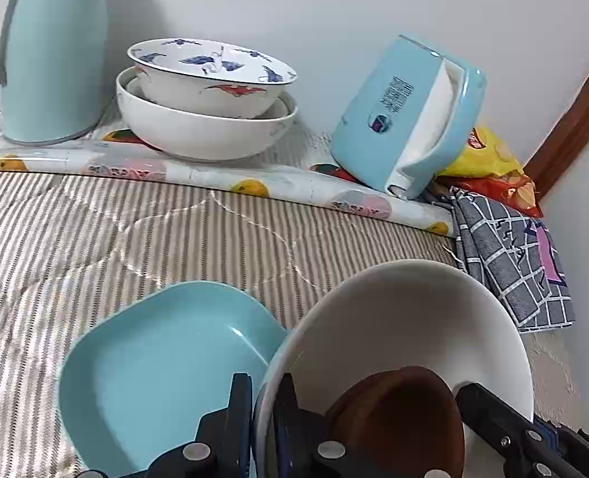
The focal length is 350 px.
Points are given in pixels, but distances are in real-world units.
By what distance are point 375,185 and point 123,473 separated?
1.309 ft

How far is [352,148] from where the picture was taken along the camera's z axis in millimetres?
428

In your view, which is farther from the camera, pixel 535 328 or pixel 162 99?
pixel 535 328

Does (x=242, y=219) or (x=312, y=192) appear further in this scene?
(x=312, y=192)

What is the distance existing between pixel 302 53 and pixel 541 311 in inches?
20.22

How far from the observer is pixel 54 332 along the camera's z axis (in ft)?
0.620

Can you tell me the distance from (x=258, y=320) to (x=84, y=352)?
0.111 m

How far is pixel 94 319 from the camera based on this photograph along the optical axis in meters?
0.208

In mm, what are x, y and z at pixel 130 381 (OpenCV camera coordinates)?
(-98, 84, 177)

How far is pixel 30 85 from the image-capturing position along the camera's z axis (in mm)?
247

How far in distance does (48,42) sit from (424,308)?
0.374 m

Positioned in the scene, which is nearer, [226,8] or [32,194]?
[32,194]

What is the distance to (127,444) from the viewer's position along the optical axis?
15.3 cm

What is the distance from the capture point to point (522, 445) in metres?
0.094

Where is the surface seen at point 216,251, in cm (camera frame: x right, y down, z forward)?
(-6.6, 1.0, 28.7)

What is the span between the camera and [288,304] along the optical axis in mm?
279

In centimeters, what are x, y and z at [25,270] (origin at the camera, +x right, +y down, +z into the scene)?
(-20.7, 1.6, 20.7)

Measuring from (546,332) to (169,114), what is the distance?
583 mm

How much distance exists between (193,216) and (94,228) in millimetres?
90

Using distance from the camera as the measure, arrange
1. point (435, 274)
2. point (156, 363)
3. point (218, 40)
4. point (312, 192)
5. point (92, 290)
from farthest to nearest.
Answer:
1. point (218, 40)
2. point (312, 192)
3. point (92, 290)
4. point (156, 363)
5. point (435, 274)

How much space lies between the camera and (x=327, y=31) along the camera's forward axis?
41.8 cm

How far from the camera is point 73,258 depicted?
0.760 ft

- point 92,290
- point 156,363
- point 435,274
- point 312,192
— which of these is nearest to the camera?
point 435,274
